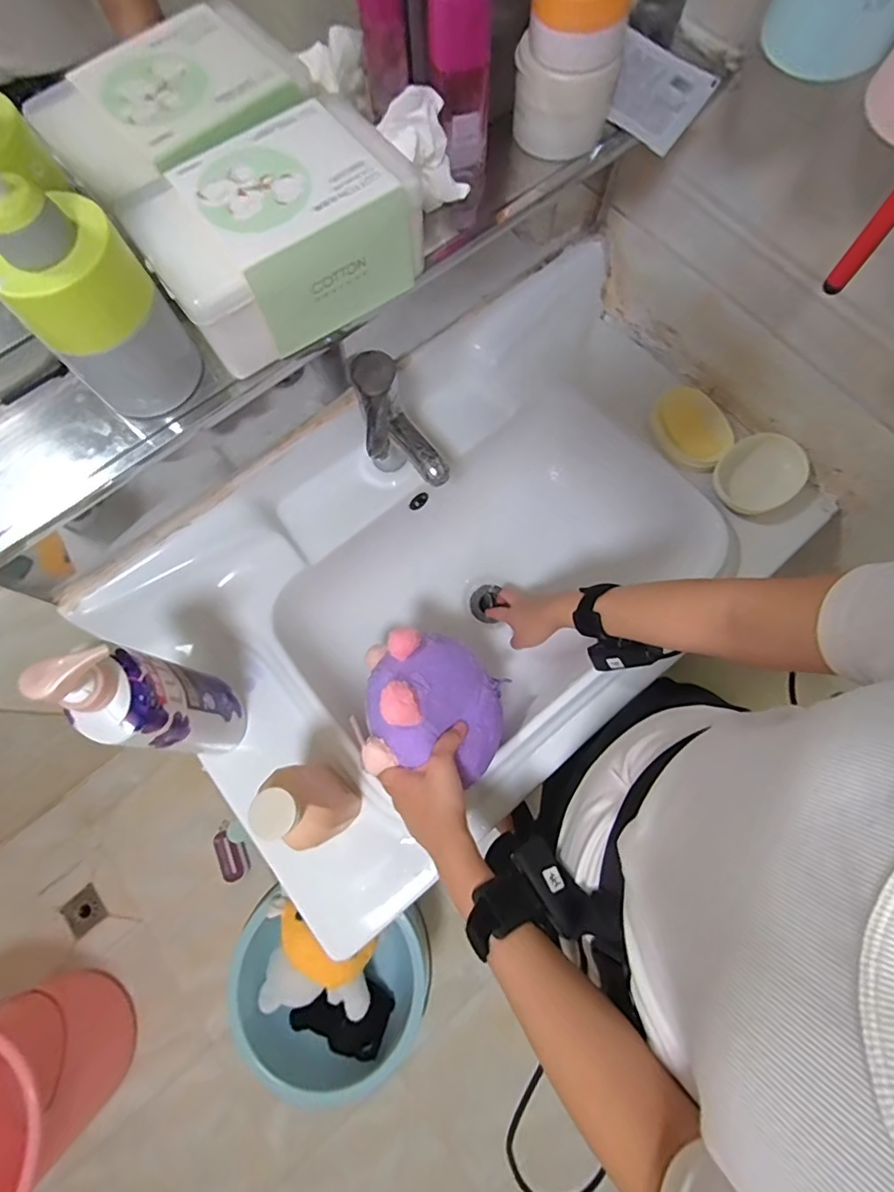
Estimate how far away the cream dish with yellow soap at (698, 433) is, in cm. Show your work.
Edges: (660, 398), (721, 459)
Real size ≈ 11.7 cm
Apparent size = √((721 - 660)² + (459 - 398)²) = 86 px
Focal length ≈ 500 px
Distance from the camera = focal length × real size / apparent size = 500 × 11.7 / 86 = 68.0 cm
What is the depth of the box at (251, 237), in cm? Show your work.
Edges: (174, 298), (411, 166)
Real size ≈ 18.7 cm
Apparent size = √((411 - 174)² + (298 - 166)²) = 271 px
Distance from the camera = focal length × real size / apparent size = 500 × 18.7 / 271 = 34.5 cm
